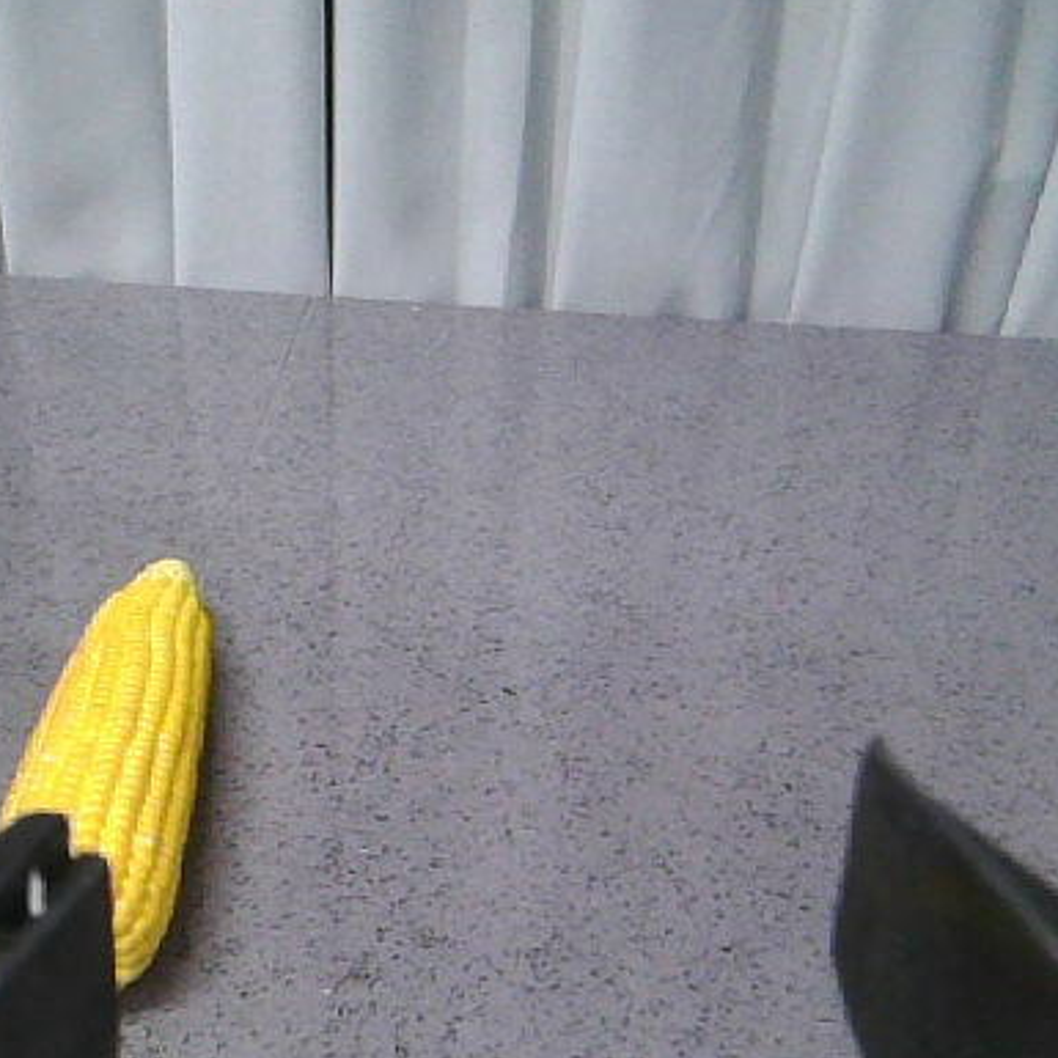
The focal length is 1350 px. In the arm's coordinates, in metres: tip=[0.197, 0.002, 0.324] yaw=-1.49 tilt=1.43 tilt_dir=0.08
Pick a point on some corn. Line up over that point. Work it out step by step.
Corn: at (111, 757)
Spot straight below the gripper: below the picture
Offset right in the picture: about -0.094 m
Offset up in the picture: about 0.210 m
Picture right, in the arm's axes = (cos(yaw), sin(yaw)) = (cos(-1.49), sin(-1.49)) = (0.081, -0.997)
Picture up, in the arm's axes = (-sin(yaw), cos(yaw)) = (0.997, 0.081)
Move = offset right * picture right + offset up * picture up = -0.094 * (0.081, -0.997) + 0.210 * (0.997, 0.081) = (0.202, 0.111) m
Target = tip + move = (0.197, 0.002) + (0.202, 0.111) = (0.399, 0.113) m
Length of the move = sqrt(0.202^2 + 0.111^2) = 0.230 m
Lined up to begin with (within 0.02 m)? 0.230 >= 0.02, so no
